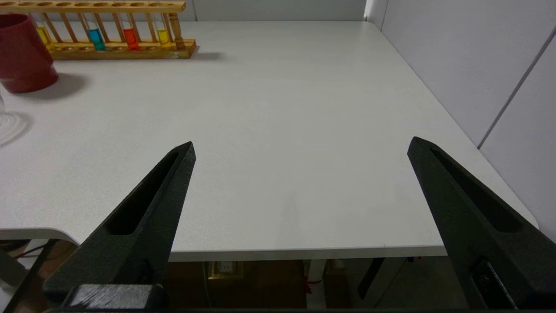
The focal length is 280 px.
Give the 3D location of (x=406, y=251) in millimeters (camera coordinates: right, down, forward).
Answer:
(106, 77, 237)

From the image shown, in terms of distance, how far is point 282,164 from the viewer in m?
0.305

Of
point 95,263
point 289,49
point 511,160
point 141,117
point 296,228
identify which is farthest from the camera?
point 289,49

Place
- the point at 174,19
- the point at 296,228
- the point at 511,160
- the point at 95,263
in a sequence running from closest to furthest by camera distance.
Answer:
the point at 95,263 < the point at 296,228 < the point at 511,160 < the point at 174,19

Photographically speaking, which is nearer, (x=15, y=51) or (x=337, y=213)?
(x=337, y=213)

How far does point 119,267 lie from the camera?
0.223 feet

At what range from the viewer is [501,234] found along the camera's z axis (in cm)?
7.6

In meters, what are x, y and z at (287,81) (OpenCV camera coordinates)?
(0.011, -0.125, 0.451)

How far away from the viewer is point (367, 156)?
1.039 ft

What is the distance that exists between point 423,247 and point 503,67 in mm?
217

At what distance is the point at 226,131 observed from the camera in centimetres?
34.8

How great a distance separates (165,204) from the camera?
94 millimetres

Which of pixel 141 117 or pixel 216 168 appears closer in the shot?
pixel 216 168

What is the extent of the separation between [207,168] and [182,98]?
6.39 inches

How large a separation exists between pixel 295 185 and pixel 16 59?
424 mm

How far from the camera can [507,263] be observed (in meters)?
0.070

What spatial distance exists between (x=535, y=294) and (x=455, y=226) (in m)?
0.030

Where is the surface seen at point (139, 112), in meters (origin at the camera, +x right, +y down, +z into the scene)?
(-0.191, -0.064, 0.381)

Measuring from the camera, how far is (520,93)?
277mm

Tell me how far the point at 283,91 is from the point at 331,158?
0.162 metres

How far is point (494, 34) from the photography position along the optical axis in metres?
0.310

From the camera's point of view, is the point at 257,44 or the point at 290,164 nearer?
the point at 290,164

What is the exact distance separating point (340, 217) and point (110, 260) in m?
0.209
